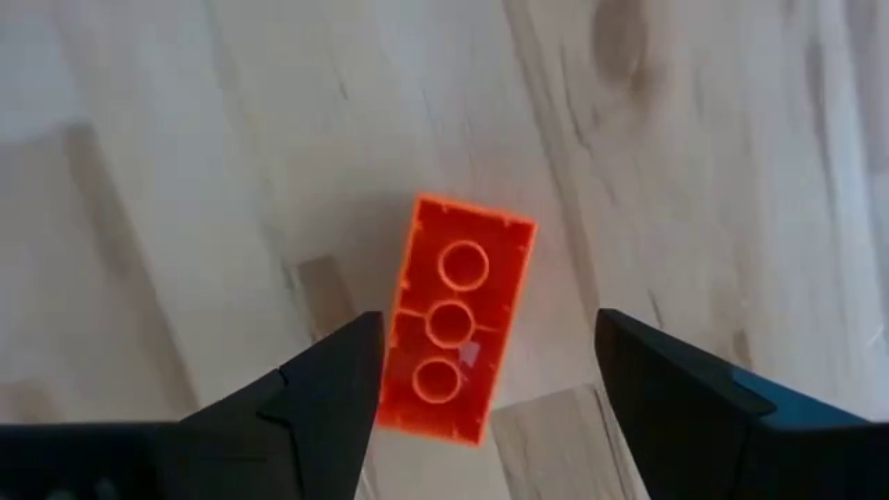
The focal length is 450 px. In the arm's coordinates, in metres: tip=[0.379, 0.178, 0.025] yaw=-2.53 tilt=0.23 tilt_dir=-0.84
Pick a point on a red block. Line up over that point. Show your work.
Red block: pixel (453, 334)
Going straight down, the gripper lands at: (493, 318)
Offset right in the image ≈ -0.010 m
Offset up in the image ≈ -0.004 m
Image right, in the arm's axes = (cos(yaw), sin(yaw)) = (cos(-2.53), sin(-2.53)) = (-0.819, -0.574)
Image up, in the arm's axes = (-sin(yaw), cos(yaw)) = (0.574, -0.819)
Move = offset right * image right + offset up * image up = -0.010 * (-0.819, -0.574) + (-0.004) * (0.574, -0.819) = (0.006, 0.009) m
Goal = tip + move = (0.379, 0.178) + (0.006, 0.009) = (0.385, 0.187) m
Length of the move = sqrt(0.006^2 + 0.009^2) = 0.011 m
Lined up before the move (within 0.02 m)? 0.011 < 0.02, so yes
